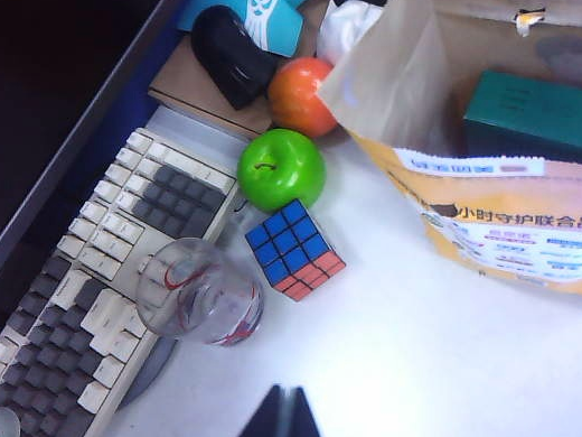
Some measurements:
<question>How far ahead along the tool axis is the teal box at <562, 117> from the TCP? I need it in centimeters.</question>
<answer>22.6cm from the fingertips.</answer>
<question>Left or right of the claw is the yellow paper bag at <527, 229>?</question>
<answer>I'm going with right.</answer>
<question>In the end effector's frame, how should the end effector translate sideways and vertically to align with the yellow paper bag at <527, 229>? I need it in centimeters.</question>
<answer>The alignment correction needed for the yellow paper bag at <527, 229> in the gripper's own frame is 10.0cm right and 5.6cm down.</answer>
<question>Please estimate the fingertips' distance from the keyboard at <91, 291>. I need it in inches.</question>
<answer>approx 17.4in</answer>
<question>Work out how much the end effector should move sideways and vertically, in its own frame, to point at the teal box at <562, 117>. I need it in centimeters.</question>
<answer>In the gripper's own frame, pointing the fingers straight at the teal box at <562, 117> calls for a shift of 14.3cm right and 3.1cm down.</answer>
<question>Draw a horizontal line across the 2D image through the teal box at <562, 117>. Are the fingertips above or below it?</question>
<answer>The fingertips appear below the teal box at <562, 117> in the 2D image.</answer>
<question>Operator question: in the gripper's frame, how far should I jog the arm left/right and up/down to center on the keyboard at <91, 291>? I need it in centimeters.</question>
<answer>In gripper coordinates, pointing the fingers straight at the keyboard at <91, 291> calls for a shift of 22.2cm left and 23.3cm down.</answer>
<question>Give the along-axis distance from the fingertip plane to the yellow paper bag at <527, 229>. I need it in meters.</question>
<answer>Estimated 0.142m.</answer>
